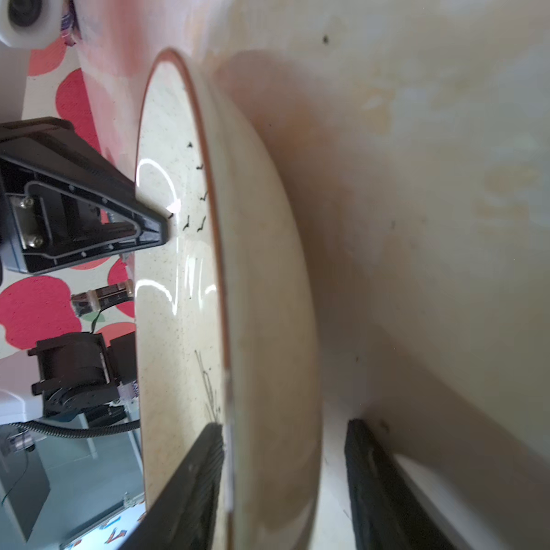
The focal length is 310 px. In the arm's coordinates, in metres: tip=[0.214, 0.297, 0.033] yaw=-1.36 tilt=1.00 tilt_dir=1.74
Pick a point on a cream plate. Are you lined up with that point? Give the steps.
Cream plate: at (222, 285)
Going straight down, the gripper lands at: (331, 405)
Offset right in the image: about 0.005 m, after correcting for the viewing angle (in raw pixels, the point is left of the landing spot)
Offset up in the image: about 0.057 m
Image right, in the arm's axes = (cos(yaw), sin(yaw)) = (cos(-1.36), sin(-1.36)) = (0.209, -0.978)
Image up, in the arm's axes = (-sin(yaw), cos(yaw)) = (0.978, 0.209)
Move = offset right * image right + offset up * image up = 0.005 * (0.209, -0.978) + 0.057 * (0.978, 0.209) = (0.057, 0.007) m
Target = tip + move = (0.214, 0.297) + (0.057, 0.007) = (0.271, 0.304) m
Distance to move = sqrt(0.057^2 + 0.007^2) = 0.057 m
Lined up (within 0.02 m)? 0.057 >= 0.02, so no
